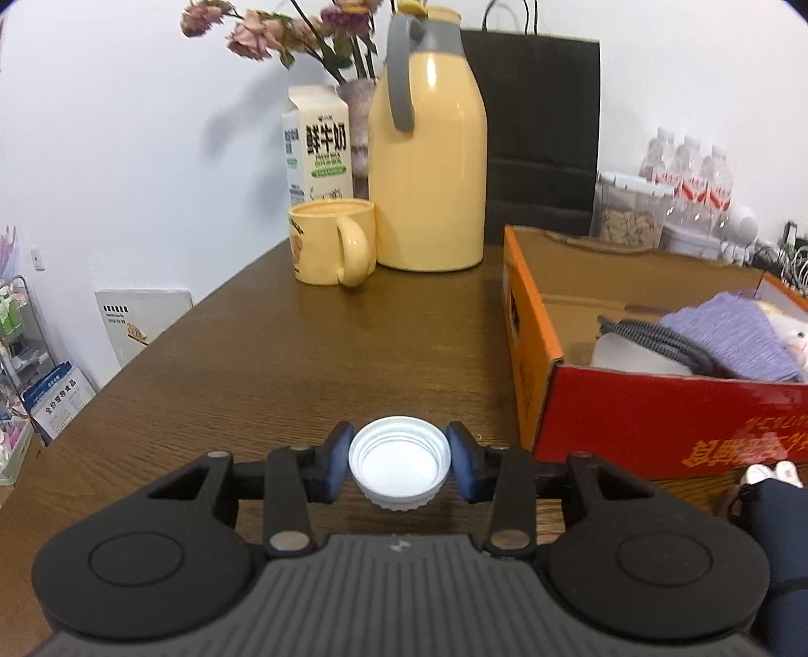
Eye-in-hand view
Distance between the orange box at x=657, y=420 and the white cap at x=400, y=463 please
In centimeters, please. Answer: My estimate is 11.3 cm.
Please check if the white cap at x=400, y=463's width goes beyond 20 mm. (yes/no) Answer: yes
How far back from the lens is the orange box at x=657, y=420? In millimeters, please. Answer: Around 135 mm.
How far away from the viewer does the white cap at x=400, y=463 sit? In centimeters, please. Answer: It's about 12.5 cm away.
